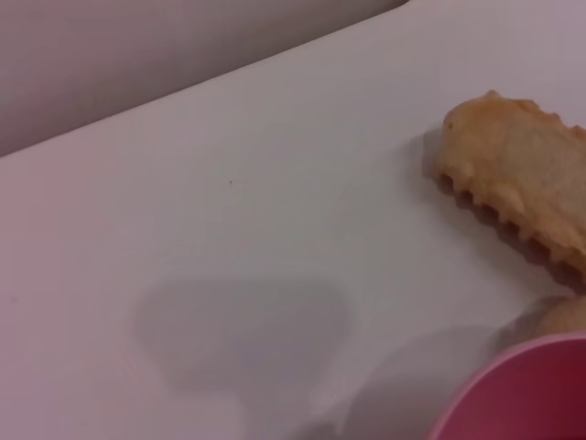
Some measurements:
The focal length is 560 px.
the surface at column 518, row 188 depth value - 28.0 cm
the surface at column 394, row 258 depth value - 29.4 cm
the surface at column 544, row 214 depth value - 27.2 cm
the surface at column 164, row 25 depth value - 33.7 cm
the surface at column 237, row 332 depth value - 26.8 cm
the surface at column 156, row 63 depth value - 35.6 cm
